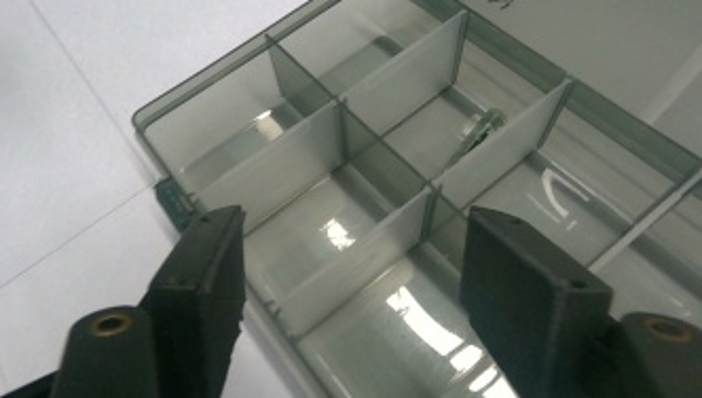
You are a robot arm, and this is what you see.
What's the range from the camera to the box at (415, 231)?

Estimated at 166 mm.

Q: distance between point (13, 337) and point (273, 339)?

I get 109 mm.

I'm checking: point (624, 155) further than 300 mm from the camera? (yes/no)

no

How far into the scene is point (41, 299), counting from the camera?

Maybe 181 mm.

